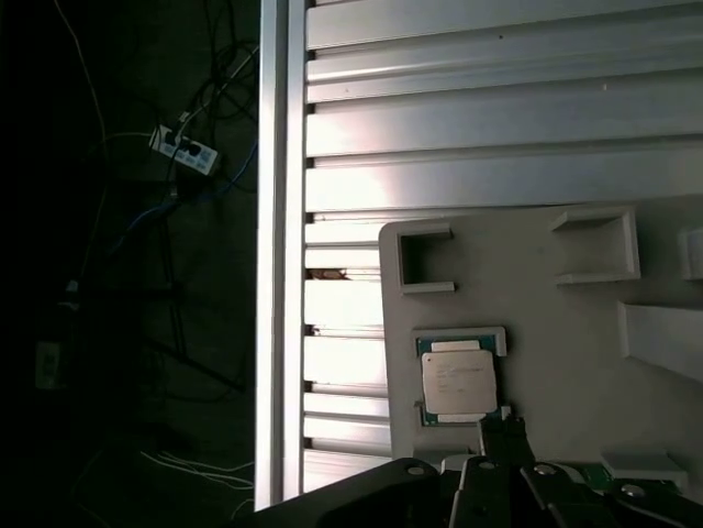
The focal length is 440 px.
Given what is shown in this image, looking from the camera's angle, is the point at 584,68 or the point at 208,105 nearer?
the point at 584,68

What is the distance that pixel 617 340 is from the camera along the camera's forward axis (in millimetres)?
256

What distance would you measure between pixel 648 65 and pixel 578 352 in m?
0.176

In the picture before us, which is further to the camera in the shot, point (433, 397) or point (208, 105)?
point (208, 105)

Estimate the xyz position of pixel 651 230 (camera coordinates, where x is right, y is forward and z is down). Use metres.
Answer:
(0.178, 0.253, -0.025)

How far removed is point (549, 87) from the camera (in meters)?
0.269

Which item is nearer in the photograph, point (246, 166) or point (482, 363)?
point (482, 363)

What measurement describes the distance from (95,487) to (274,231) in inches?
55.70

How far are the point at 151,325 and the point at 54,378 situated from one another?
365 mm

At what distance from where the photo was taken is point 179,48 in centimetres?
127.8

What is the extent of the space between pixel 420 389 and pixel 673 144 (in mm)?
209

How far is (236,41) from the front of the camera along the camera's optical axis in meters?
1.202

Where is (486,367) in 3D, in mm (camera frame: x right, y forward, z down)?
(81, 258, 57)

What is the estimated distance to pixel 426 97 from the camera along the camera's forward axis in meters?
0.289

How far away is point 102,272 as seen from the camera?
1.336 metres

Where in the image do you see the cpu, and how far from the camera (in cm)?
[462,380], 26.0 cm

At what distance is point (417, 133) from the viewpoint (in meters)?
0.289

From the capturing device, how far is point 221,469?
117.0cm
